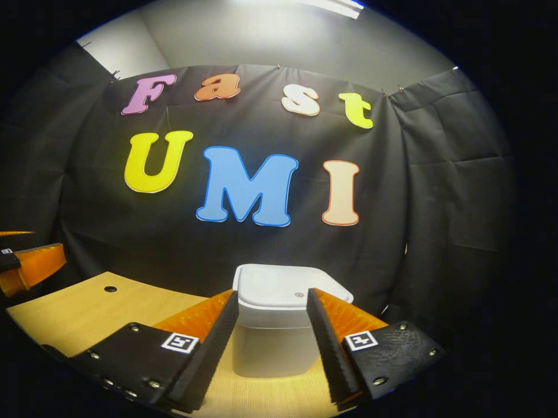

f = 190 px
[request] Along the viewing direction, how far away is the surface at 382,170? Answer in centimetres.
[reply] About 76.4 cm
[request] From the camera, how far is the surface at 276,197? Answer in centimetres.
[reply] About 66.9 cm
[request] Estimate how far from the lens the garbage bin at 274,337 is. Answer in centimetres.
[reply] About 22.7 cm
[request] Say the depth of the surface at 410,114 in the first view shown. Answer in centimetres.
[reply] About 70.7 cm
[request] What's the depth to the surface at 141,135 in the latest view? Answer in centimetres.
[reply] About 56.5 cm
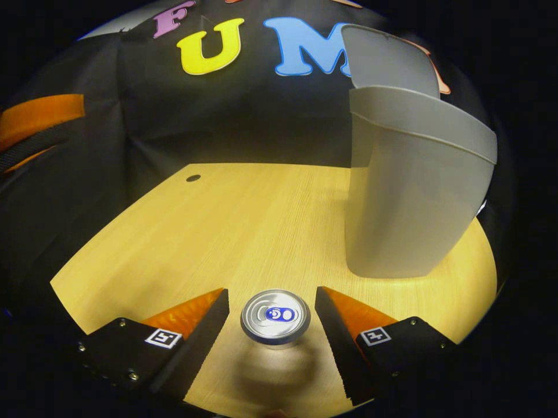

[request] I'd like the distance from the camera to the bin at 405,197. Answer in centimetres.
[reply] About 16.4 cm
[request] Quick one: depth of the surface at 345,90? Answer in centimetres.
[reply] About 41.4 cm
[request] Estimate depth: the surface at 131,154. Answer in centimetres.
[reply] About 61.0 cm
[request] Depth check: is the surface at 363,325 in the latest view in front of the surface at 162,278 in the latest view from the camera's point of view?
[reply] Yes
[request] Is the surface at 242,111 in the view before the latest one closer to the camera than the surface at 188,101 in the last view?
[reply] No
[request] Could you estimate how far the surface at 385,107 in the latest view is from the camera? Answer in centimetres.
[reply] About 12.1 cm
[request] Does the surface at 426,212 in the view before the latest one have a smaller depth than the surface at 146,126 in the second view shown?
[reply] No
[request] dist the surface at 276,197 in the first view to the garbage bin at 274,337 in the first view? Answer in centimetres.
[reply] About 52.2 cm
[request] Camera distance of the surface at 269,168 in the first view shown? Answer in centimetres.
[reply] About 66.8 cm
